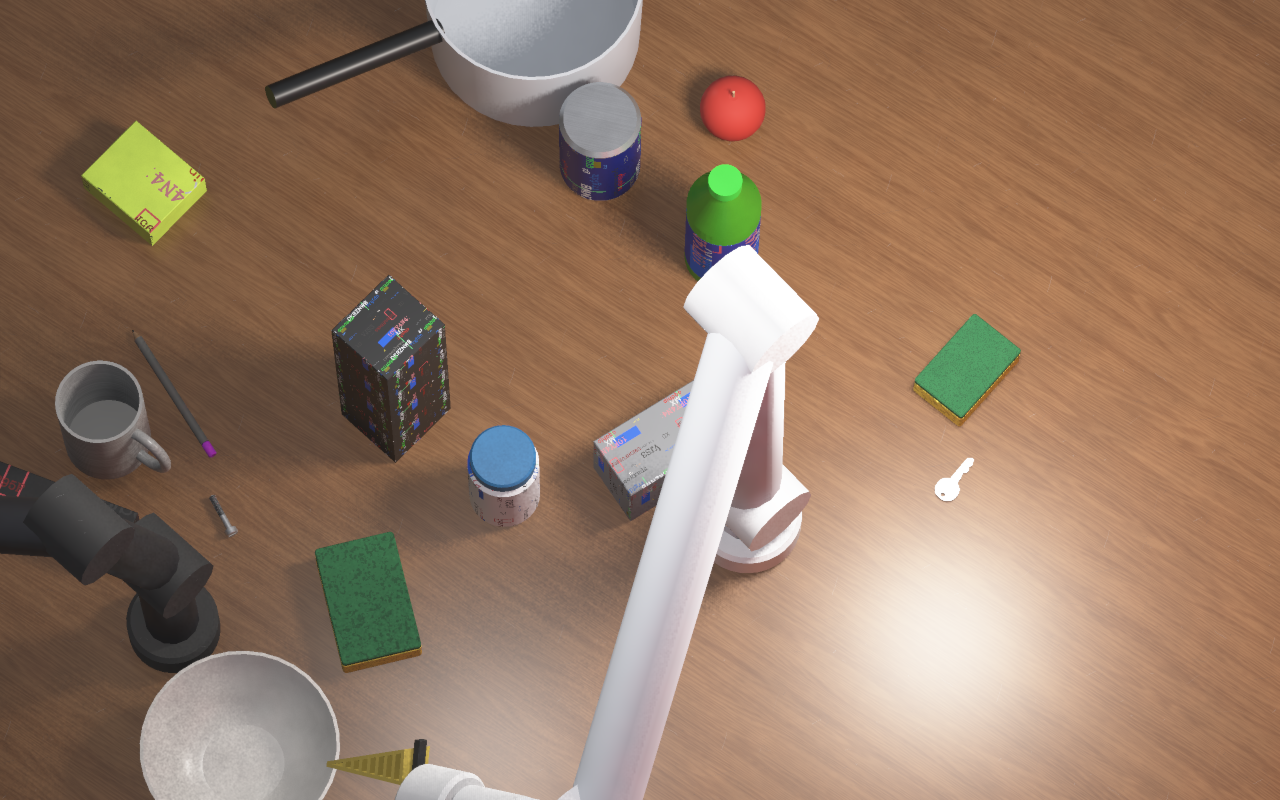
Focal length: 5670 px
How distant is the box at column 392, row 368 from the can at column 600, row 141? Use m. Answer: 0.3m.
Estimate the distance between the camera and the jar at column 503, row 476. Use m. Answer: 5.0m.
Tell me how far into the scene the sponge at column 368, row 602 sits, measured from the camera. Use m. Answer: 5.0m.
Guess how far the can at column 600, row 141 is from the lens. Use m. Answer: 5.1m.
